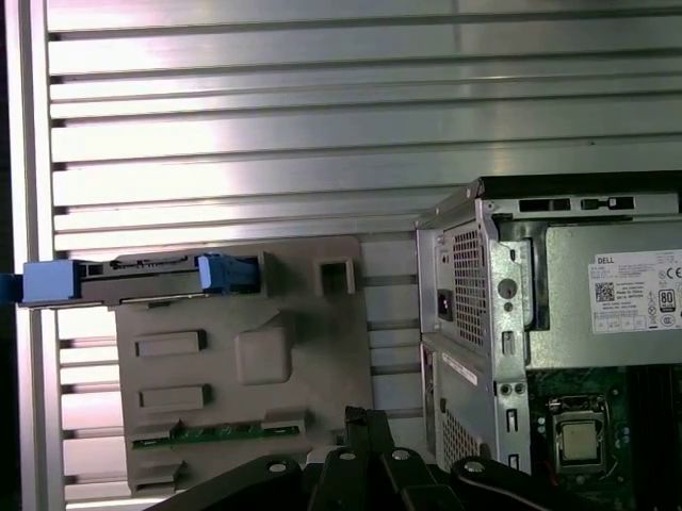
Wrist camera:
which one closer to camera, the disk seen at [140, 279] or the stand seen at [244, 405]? The disk
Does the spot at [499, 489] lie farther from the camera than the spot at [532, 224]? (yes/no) No
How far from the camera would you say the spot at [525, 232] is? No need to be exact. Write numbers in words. Twenty-one centimetres
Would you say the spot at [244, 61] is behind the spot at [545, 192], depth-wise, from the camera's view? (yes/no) Yes
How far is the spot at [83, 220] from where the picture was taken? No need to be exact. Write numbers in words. Thirty-seven centimetres
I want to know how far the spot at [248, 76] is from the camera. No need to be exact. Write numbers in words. Thirty-eight centimetres
